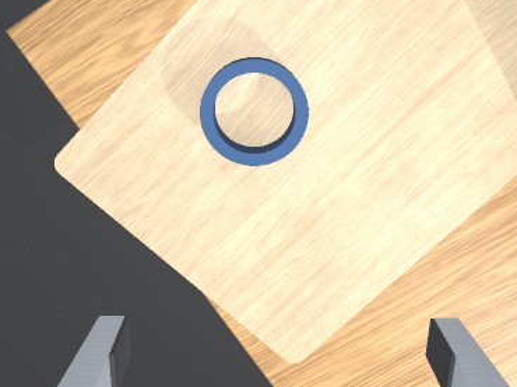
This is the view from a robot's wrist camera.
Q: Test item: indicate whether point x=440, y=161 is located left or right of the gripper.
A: right
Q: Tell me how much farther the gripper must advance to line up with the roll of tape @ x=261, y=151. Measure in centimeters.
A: 29 cm
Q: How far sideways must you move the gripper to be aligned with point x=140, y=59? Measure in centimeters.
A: 11 cm left
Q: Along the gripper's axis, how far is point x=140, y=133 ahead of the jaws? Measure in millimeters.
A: 306 mm
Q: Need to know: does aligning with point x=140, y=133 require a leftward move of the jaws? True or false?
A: true
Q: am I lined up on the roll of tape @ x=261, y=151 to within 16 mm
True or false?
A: false
